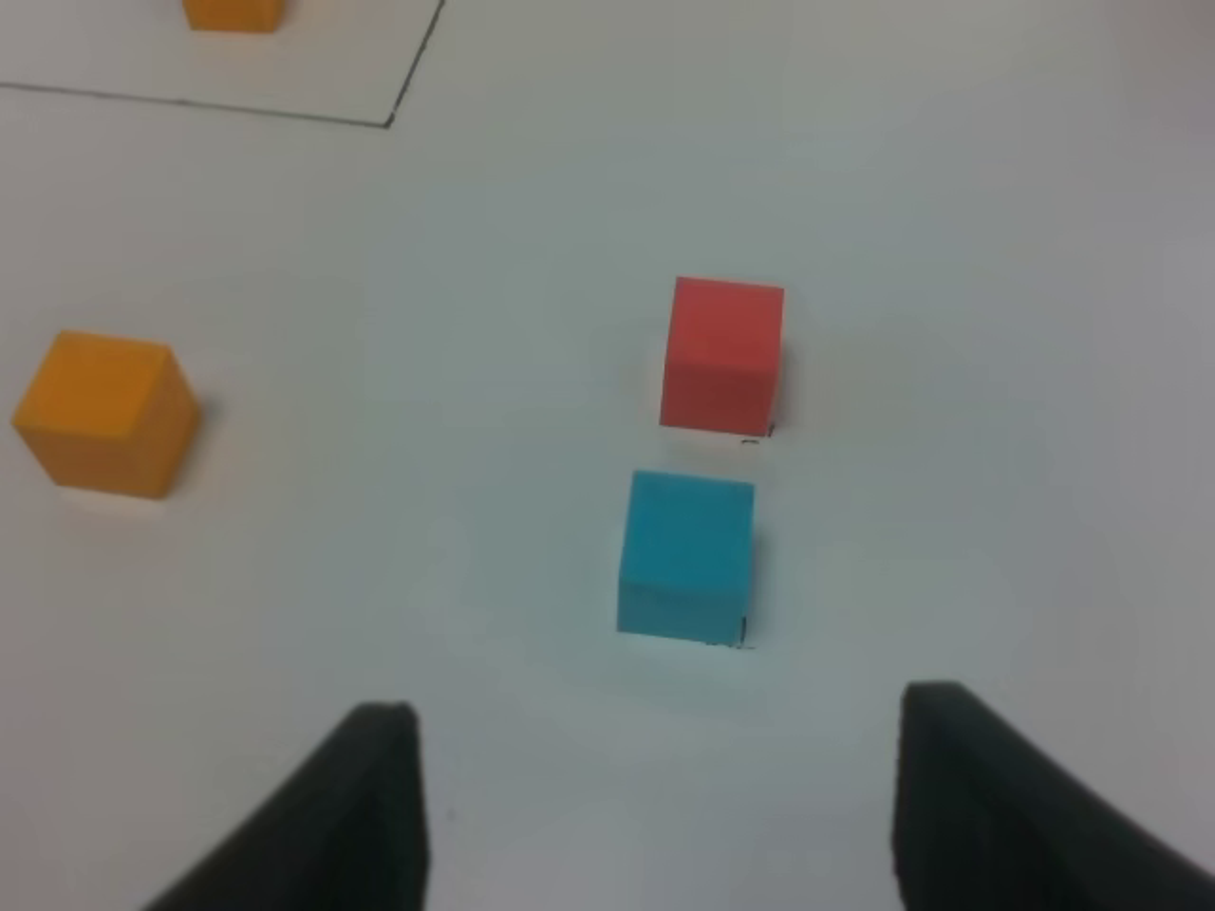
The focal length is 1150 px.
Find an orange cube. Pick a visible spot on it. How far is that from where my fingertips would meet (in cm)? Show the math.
Where the fingertips would meet: at (635, 745), depth ≈ 12.0 cm
Orange cube: at (105, 412), depth ≈ 39.2 cm
Forward = object depth - fingertip depth = 39.2 - 12.0 = 27.2 cm
Right of the fingertips ≈ -17.3 cm
Down from the fingertips ≈ -4.5 cm
Straight-line distance = sqrt(forward^2 + right^2 + down^2) = sqrt(27.2^2 + (-17.3)^2 + (-4.5)^2) = 32.5 cm
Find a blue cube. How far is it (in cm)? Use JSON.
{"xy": [686, 553], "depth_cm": 36.9}
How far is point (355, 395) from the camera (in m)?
0.448
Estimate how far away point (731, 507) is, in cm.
37.8
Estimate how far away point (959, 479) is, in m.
0.435
